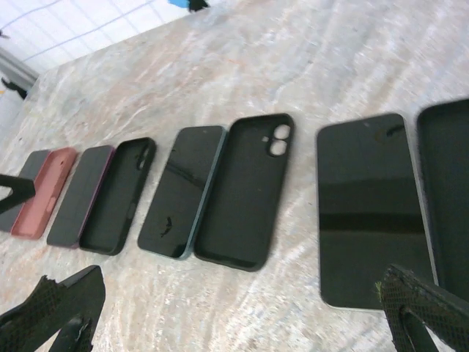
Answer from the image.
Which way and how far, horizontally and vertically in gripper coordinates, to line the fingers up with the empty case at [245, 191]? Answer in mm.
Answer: Right by 4 mm and down by 58 mm.
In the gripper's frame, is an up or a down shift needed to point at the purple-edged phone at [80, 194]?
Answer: Down.
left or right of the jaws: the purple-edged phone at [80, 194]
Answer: Left.
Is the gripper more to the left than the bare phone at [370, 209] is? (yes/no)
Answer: Yes.
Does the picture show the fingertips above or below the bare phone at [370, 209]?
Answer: Below.
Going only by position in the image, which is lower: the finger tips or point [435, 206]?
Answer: The finger tips.
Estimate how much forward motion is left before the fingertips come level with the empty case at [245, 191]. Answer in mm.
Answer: 167 mm.
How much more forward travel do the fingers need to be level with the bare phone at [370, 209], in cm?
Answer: 10.4 cm.
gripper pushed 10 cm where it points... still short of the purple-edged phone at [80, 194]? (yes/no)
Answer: Yes.
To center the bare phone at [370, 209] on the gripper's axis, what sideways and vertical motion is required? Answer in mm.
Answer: Right by 91 mm and down by 37 mm.
